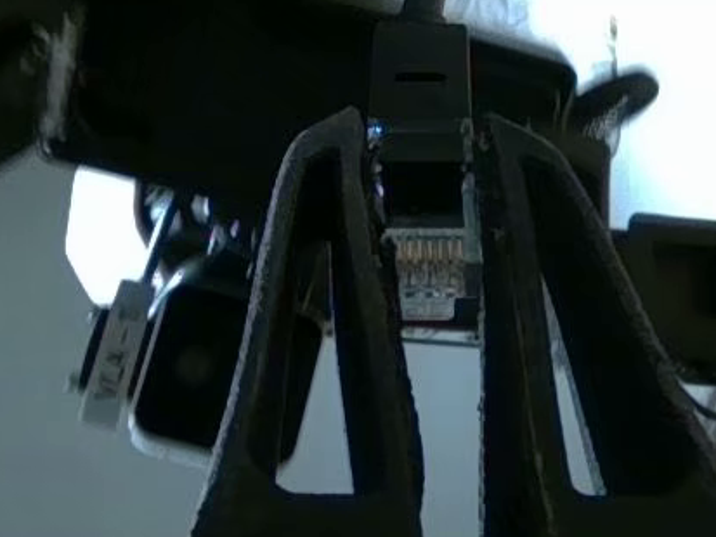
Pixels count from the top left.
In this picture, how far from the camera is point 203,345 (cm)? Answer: The camera is 27.2 cm from point 203,345.
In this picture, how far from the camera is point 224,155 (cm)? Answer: The camera is 24.9 cm from point 224,155.
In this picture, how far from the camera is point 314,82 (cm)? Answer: The camera is 24.1 cm from point 314,82.
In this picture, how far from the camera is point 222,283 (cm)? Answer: The camera is 27.0 cm from point 222,283.
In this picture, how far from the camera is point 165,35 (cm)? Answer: The camera is 24.0 cm from point 165,35.
